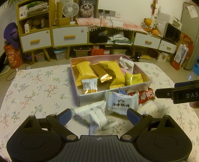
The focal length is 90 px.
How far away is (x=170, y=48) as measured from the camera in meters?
1.166

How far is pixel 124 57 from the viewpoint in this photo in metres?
0.428

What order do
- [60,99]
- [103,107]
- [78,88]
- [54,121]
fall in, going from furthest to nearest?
1. [78,88]
2. [60,99]
3. [103,107]
4. [54,121]

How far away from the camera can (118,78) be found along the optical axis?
292 millimetres

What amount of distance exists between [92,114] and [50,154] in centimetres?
15.1

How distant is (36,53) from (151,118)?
1204 mm

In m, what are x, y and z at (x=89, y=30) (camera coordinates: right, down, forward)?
(-0.107, -0.518, 0.876)

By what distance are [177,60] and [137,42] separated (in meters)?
0.858

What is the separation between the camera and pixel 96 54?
3.580 feet

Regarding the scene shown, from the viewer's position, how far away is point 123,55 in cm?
42.6

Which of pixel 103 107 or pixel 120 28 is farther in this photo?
pixel 120 28

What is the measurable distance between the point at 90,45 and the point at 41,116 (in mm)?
972

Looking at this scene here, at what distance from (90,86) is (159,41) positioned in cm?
135.1

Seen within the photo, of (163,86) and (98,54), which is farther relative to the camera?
(98,54)

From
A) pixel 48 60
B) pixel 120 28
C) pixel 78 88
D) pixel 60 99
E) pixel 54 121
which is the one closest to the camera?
pixel 54 121

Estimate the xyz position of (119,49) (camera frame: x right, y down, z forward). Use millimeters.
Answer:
(258, -400, 1135)

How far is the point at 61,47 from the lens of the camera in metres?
0.981

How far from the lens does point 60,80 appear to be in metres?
0.326

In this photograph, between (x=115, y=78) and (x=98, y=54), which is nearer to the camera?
(x=115, y=78)

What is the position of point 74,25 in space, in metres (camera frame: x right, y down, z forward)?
(-0.244, -0.562, 0.810)

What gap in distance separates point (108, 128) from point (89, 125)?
0.047 m

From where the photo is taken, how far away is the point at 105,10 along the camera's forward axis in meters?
0.963

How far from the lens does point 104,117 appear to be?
18.3cm
